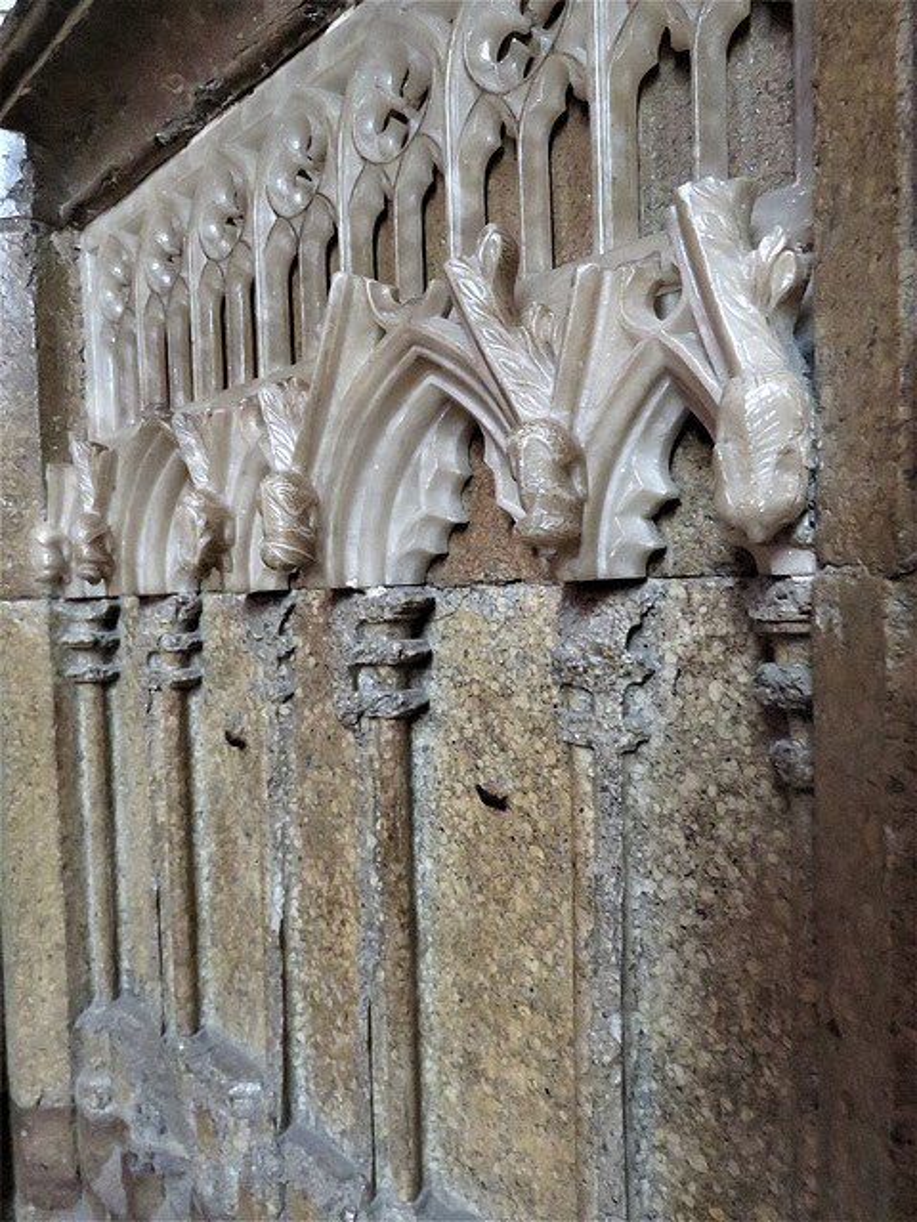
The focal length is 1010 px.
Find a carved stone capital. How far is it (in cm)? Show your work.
Location: (788, 673)
Endpoints: (780, 581), (795, 789)
Span in pixels = sqrt((795 - 780)^2 + (789 - 581)^2) = 209 px
True span: about 11.2 cm
Depth = focal length * true span / span in pixels = 1010 * 11.2 / 209 = 54.1 cm
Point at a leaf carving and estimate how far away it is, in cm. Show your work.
Location: (501, 327)
Endpoints: (478, 239), (541, 417)
Span in pixels = sqrt((541 - 478)^2 + (417 - 239)^2) = 189 px
True span: about 12.1 cm
Depth = focal length * true span / span in pixels = 1010 * 12.1 / 189 = 64.7 cm
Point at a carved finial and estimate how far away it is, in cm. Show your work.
Location: (747, 354)
Endpoints: (721, 182), (774, 533)
Span in pixels = sqrt((774 - 721)^2 + (533 - 182)^2) = 355 px
True span: about 18.4 cm
Depth = focal length * true span / span in pixels = 1010 * 18.4 / 355 = 52.3 cm
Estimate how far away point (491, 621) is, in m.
0.745
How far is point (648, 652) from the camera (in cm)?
63.3
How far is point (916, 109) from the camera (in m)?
0.465
